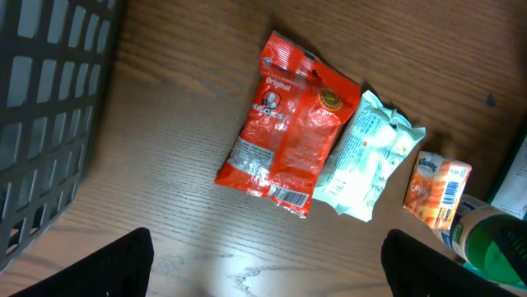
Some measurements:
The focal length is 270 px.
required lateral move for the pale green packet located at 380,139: Right
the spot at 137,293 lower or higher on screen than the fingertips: Lower
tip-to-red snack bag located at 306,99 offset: Right by 1.6 inches, then up by 0.0 inches, then forward by 7.2 inches
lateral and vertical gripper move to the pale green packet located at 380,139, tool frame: Right by 4.8 inches, then down by 1.7 inches
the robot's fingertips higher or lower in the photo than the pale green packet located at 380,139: Lower
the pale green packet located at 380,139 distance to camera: 11.2 inches
